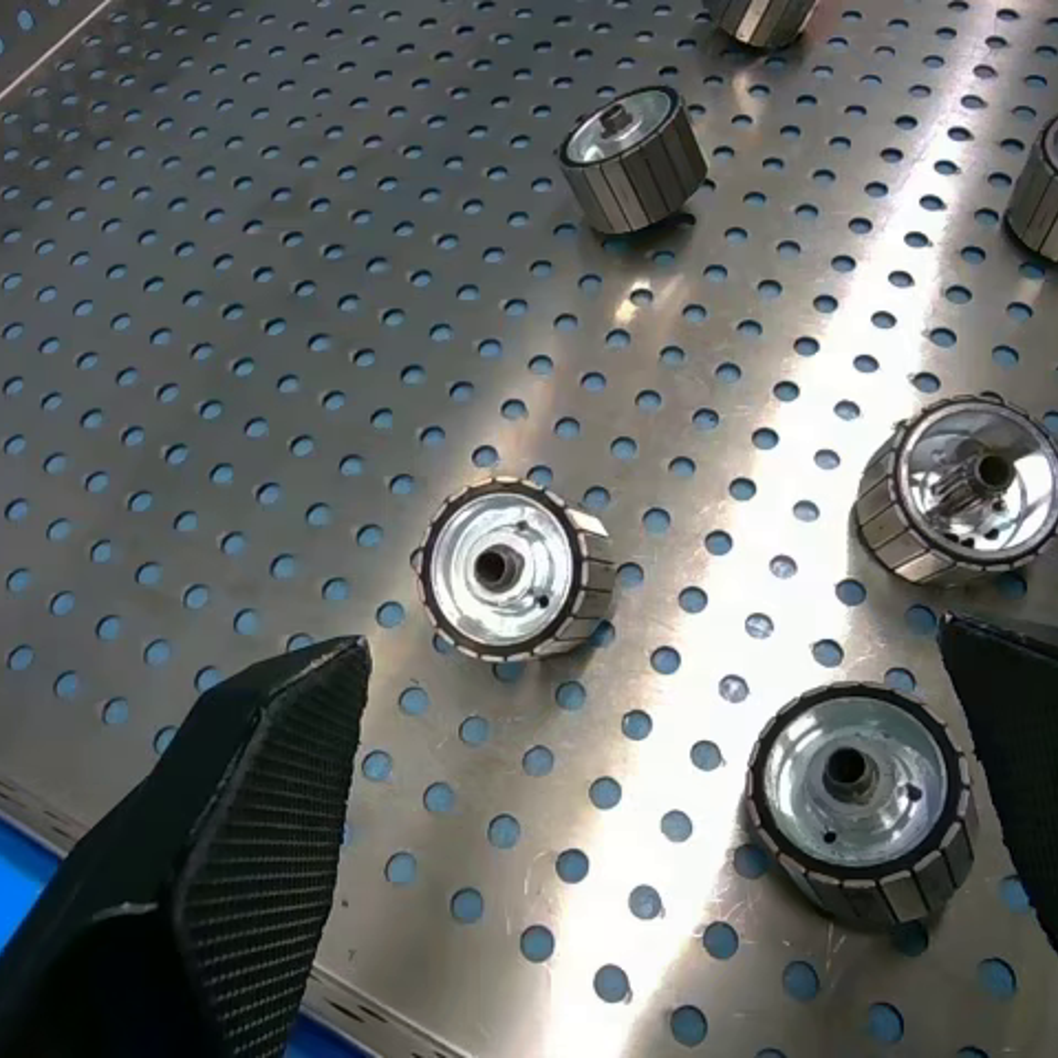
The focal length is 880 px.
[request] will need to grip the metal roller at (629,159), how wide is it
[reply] 3.7 centimeters.
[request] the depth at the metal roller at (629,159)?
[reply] 23.9 centimeters.
